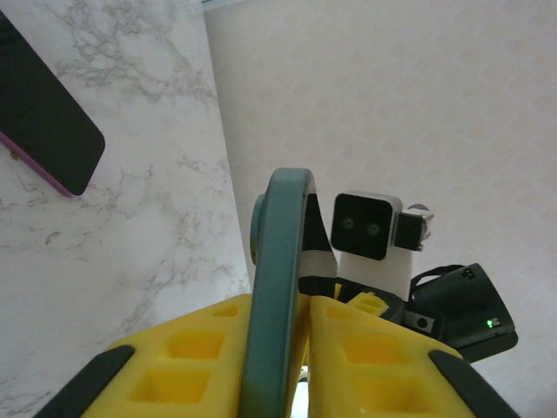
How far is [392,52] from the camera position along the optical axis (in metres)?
0.606

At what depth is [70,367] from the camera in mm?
248

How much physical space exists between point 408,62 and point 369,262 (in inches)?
19.72

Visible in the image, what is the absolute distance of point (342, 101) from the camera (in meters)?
0.634

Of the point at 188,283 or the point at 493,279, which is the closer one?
the point at 188,283

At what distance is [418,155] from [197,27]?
45.0cm

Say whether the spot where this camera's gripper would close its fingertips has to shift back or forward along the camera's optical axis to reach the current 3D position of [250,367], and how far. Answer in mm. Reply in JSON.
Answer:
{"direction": "back", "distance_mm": 38}

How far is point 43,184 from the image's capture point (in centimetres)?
24.6

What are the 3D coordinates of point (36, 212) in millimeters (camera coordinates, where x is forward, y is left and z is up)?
(238, 170, -4)

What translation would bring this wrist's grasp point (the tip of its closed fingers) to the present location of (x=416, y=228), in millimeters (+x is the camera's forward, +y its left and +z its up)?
(125, -89, 16)

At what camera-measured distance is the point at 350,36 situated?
618 millimetres

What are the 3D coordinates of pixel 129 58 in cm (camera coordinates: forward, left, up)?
(37.1, 16.3, 16.3)

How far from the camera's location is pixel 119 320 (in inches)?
12.00

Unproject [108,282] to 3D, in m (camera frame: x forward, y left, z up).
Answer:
(0.298, 0.149, -0.066)

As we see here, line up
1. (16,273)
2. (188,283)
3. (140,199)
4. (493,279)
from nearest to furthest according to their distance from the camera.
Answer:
(16,273), (140,199), (188,283), (493,279)

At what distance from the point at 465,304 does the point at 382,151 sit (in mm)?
416

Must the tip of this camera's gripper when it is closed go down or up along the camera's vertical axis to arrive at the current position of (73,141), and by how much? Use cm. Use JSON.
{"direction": "up", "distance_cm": 8.2}

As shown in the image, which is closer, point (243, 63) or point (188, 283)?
point (188, 283)

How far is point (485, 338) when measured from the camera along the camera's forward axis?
26.1 centimetres

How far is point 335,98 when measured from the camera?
63.6 cm

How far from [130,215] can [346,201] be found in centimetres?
22.1

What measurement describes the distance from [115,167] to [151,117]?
0.103 meters

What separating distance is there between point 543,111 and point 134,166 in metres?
0.652

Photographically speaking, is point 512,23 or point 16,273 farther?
point 512,23

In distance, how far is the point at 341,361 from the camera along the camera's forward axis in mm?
60

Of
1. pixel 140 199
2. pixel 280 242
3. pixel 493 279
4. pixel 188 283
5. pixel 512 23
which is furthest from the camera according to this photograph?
pixel 493 279

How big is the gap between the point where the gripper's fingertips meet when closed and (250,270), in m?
0.609
